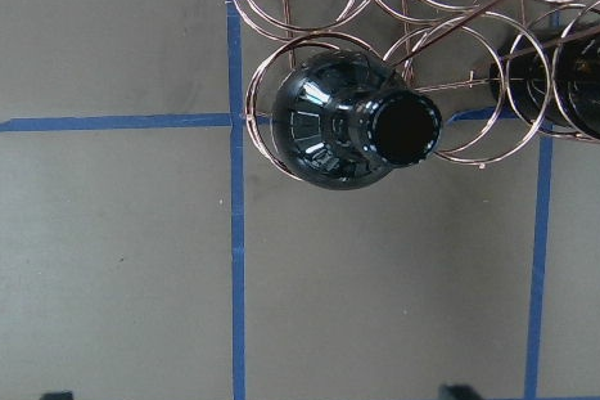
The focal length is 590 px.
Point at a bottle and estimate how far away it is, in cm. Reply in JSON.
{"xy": [350, 124], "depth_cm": 23.5}
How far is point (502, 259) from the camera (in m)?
0.469
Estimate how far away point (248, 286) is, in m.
0.476
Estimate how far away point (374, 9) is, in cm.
44.6
